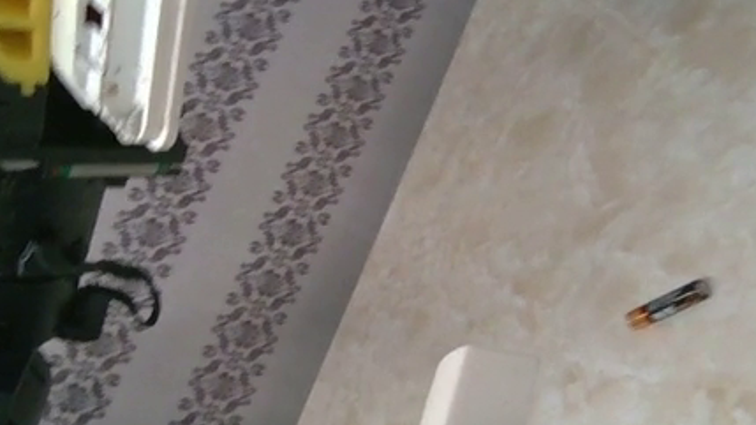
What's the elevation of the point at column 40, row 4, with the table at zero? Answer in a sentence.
It's 0.295 m up.

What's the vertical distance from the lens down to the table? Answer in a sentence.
The camera is at 0.258 m.

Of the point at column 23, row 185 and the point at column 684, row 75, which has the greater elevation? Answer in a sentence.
The point at column 23, row 185 is higher.

